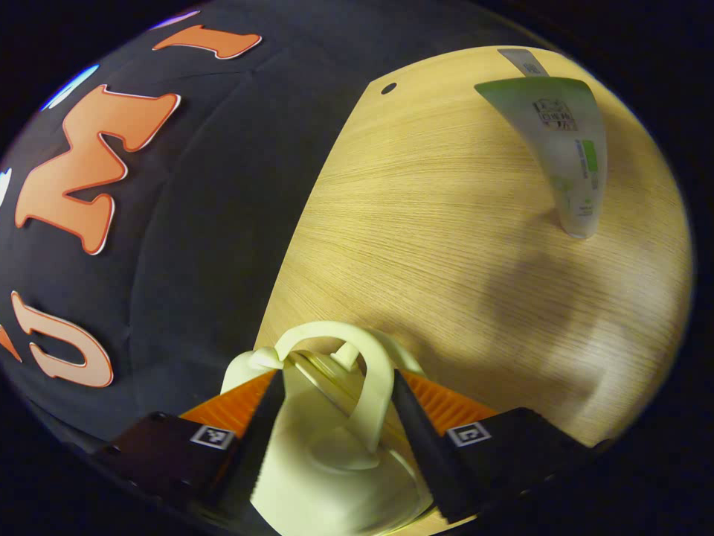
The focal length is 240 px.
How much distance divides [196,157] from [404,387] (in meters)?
0.537

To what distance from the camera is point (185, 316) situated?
1.414 feet

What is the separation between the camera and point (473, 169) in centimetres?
23.7

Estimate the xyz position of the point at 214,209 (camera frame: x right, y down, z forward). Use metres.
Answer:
(-0.292, -0.141, 0.416)

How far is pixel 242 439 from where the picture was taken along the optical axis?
2.49 inches

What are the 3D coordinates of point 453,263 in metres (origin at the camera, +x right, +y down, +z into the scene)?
(0.101, -0.005, 0.234)

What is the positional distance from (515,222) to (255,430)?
0.265 m

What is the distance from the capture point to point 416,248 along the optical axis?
279 millimetres

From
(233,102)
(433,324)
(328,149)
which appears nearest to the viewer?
(433,324)

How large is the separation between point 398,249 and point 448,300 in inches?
4.06

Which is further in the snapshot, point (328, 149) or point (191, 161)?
point (328, 149)

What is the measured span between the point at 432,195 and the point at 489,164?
89mm

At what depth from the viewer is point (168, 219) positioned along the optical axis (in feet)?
1.163

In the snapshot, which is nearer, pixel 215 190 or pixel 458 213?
pixel 458 213

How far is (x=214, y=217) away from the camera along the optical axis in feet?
1.381

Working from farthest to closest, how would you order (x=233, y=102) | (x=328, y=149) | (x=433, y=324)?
(x=328, y=149) > (x=233, y=102) > (x=433, y=324)

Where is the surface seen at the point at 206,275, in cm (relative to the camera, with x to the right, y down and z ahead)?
(-32.8, 1.6, 44.6)

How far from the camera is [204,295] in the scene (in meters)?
0.454

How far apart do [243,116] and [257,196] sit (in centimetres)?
21.7

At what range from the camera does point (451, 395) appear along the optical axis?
0.104 meters

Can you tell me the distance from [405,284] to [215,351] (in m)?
0.531

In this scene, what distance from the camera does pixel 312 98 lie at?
452mm

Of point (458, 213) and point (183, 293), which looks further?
point (183, 293)
